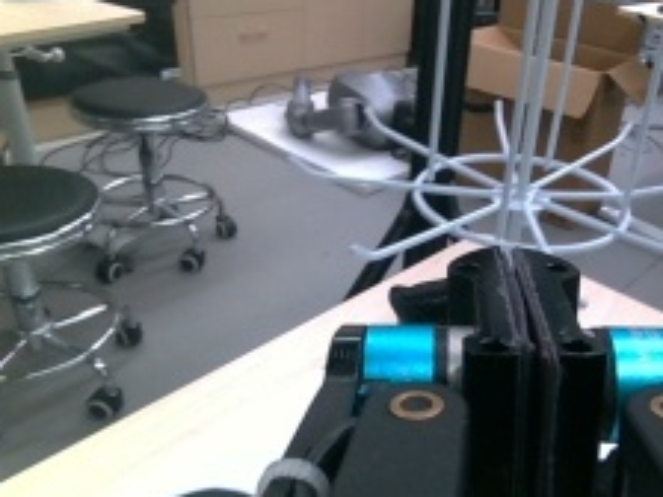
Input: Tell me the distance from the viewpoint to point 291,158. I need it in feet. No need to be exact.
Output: 8ft
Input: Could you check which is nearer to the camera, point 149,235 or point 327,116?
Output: Point 149,235
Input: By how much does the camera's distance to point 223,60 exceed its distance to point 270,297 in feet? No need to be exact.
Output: 4ft
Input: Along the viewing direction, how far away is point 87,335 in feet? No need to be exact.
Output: 5ft
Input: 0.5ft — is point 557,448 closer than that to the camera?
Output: Yep
